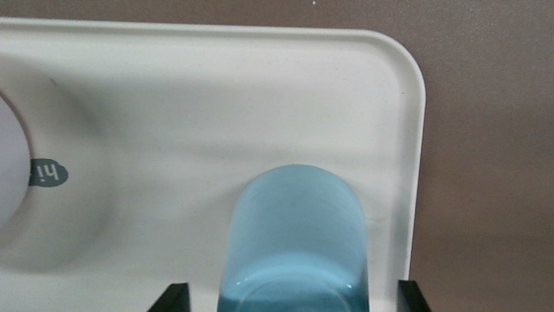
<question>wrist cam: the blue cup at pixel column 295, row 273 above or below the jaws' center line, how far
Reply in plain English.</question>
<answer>Roughly 2.3 cm up.</answer>
